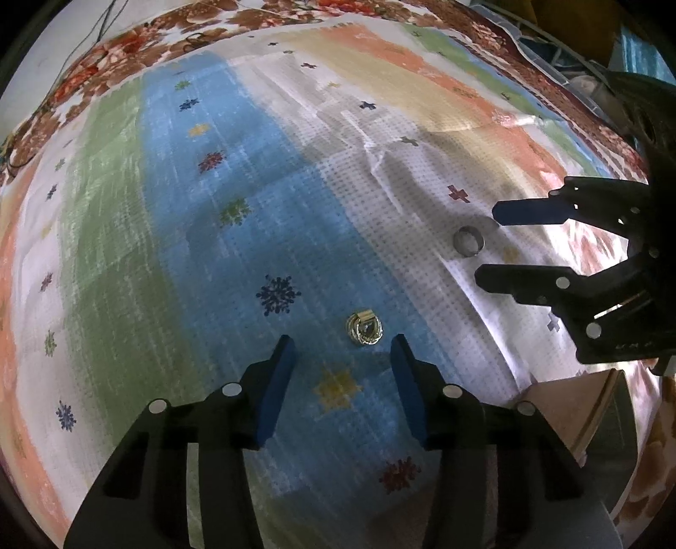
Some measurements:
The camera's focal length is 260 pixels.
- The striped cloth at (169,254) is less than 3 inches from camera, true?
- no
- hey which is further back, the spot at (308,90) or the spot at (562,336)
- the spot at (308,90)
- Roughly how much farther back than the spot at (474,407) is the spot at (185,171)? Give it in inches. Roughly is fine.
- 3 inches
